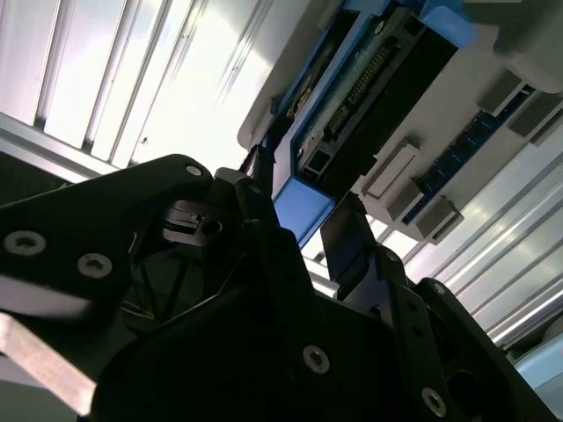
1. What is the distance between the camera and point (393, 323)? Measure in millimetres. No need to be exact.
84 millimeters.
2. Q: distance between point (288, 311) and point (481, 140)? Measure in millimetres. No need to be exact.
251 millimeters.
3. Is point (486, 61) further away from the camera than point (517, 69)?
Yes.
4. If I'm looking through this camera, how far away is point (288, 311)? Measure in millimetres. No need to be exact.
71 millimeters.
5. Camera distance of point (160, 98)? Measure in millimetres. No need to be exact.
277 millimeters.
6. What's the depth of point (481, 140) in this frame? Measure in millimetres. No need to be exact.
259 millimeters.
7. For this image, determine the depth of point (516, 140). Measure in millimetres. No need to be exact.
287 millimeters.
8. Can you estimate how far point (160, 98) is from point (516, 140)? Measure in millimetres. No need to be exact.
294 millimeters.
